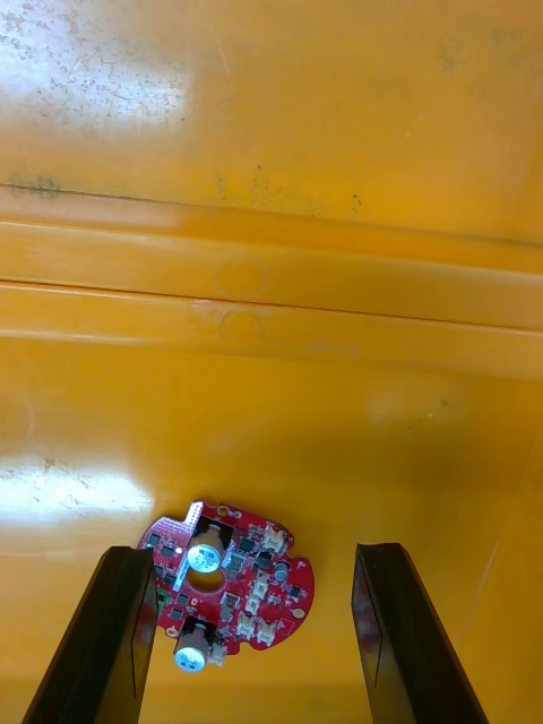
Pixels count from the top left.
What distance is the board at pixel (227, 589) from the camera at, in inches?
8.7

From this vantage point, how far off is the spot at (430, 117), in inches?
6.3

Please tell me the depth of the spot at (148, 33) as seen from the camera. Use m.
0.147

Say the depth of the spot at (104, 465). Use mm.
203

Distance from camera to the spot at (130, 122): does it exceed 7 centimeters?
Yes

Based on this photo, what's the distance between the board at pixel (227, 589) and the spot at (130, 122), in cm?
21.2

